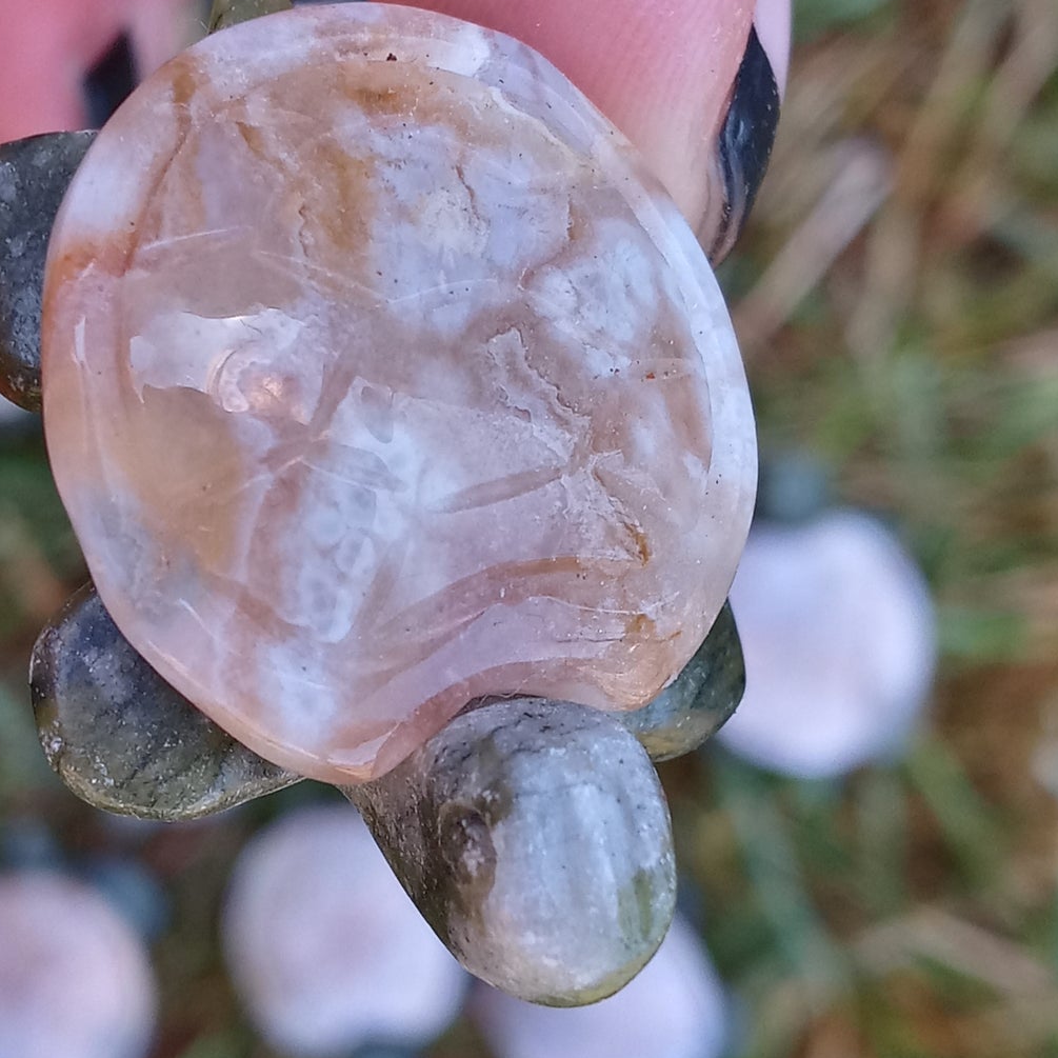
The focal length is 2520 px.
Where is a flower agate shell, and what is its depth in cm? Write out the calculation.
Pixel: (392, 386)
Edges: (202, 45), (556, 697)
Size in the image = √((556 − 202)² + (697 − 45)²) = 742 px
True size ≈ 2.6 cm
Depth = focal length × true size ÷ size in the image = 2520 × 2.6 ÷ 742 = 8.8 cm
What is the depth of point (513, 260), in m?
0.089
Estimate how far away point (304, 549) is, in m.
0.087
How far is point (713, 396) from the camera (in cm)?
9.0
